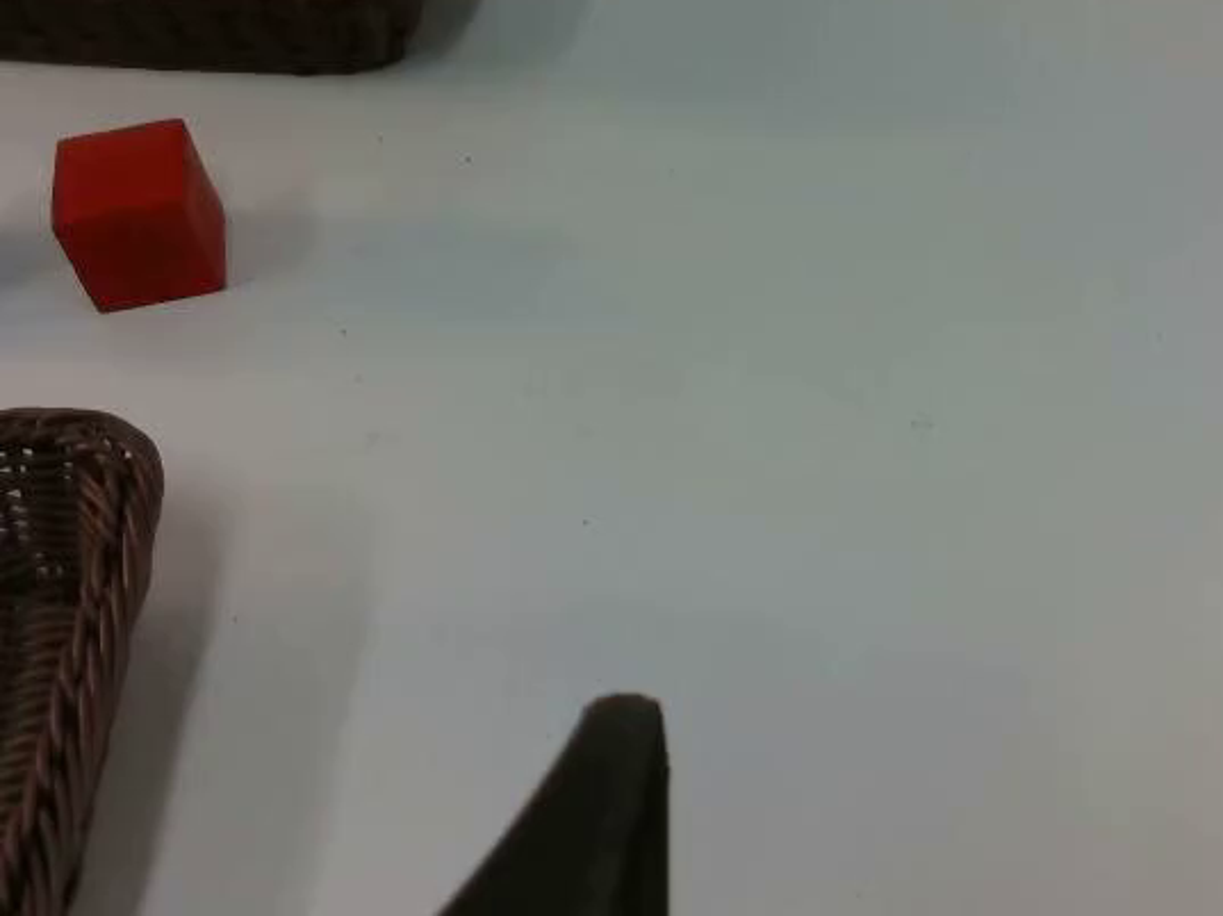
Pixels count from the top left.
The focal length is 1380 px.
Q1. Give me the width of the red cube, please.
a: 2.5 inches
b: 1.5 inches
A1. a

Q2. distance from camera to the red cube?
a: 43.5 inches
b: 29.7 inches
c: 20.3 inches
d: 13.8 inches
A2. c

